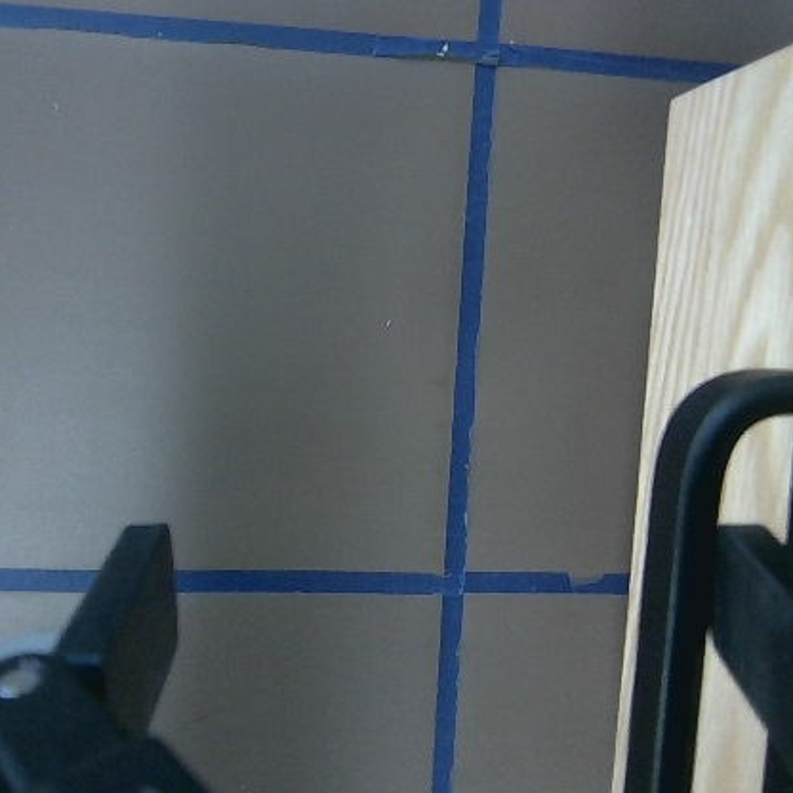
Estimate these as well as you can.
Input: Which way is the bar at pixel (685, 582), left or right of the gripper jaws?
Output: Right
